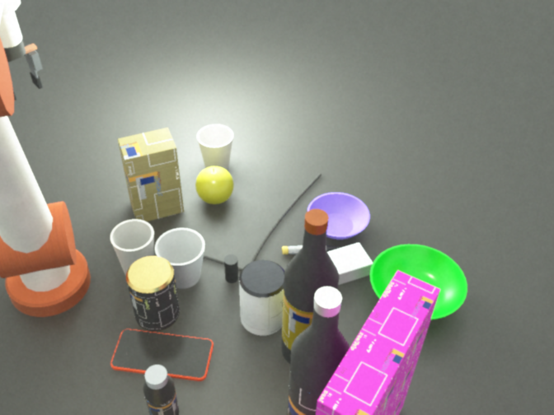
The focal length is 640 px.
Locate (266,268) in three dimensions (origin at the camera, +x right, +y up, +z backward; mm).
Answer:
(-16, -94, -992)

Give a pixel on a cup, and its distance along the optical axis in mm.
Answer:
(133, 240), 1097 mm

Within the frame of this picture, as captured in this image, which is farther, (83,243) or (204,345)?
(83,243)

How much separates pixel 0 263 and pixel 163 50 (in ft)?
2.81

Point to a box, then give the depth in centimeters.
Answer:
[152, 174], 113.7 centimeters

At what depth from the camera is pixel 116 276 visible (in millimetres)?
1114

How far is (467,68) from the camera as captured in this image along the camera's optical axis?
1602 millimetres

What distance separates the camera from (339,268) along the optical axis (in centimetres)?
109.6

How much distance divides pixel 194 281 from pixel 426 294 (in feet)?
1.54

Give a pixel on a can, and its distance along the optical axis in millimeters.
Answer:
(153,293), 961 millimeters

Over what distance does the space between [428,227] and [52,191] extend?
74.2 centimetres

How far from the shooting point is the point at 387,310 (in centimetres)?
72.8

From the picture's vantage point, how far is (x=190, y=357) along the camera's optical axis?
992mm

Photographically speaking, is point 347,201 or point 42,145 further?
point 42,145

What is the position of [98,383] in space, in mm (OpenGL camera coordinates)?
(-274, -270, -966)

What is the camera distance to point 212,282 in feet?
3.64

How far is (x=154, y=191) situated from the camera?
1165 mm

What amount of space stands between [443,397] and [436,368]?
49 mm

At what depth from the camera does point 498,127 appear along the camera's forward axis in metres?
1.44
